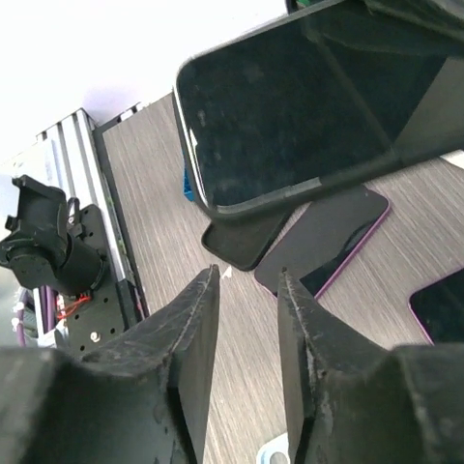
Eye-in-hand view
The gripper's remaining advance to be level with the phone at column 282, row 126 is 4cm.
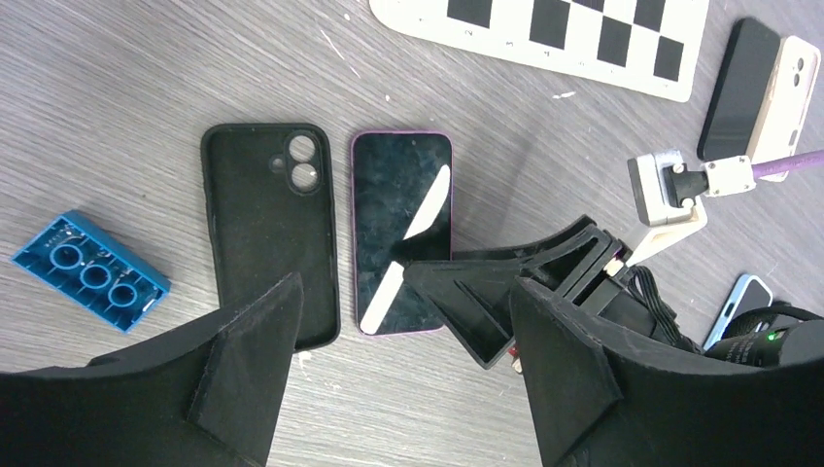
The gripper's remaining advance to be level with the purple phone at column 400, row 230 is 12cm.
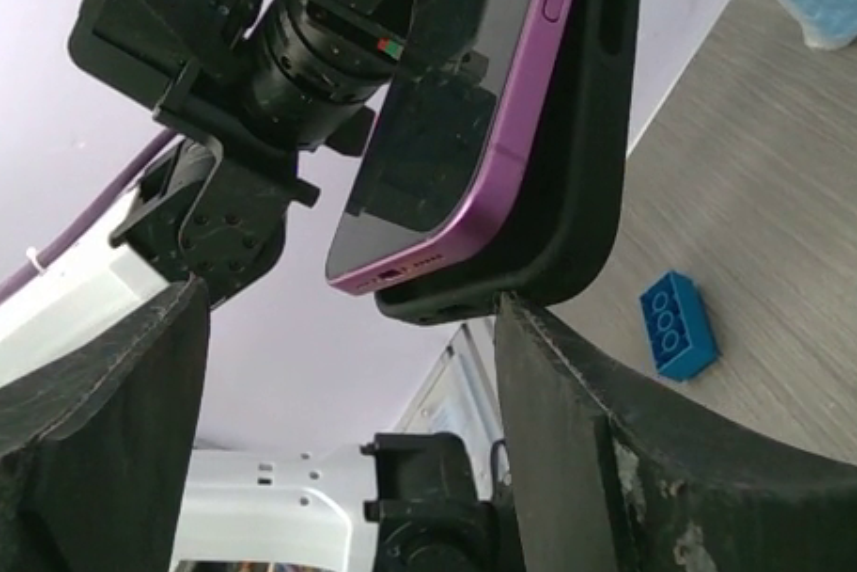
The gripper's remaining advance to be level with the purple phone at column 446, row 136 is 3cm.
